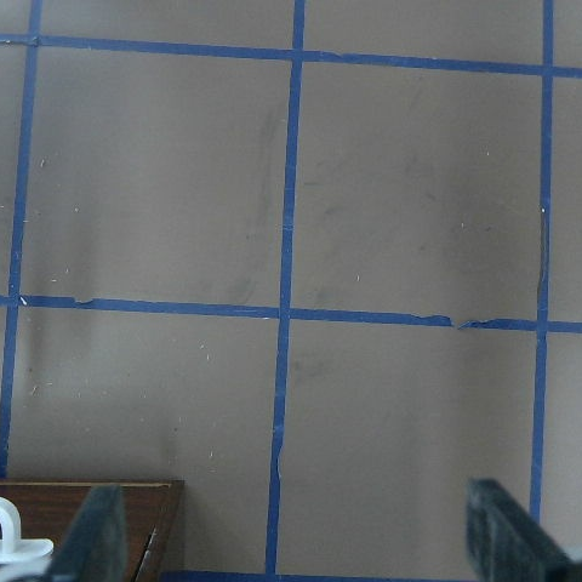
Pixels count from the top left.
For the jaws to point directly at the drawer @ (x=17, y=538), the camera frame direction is down.
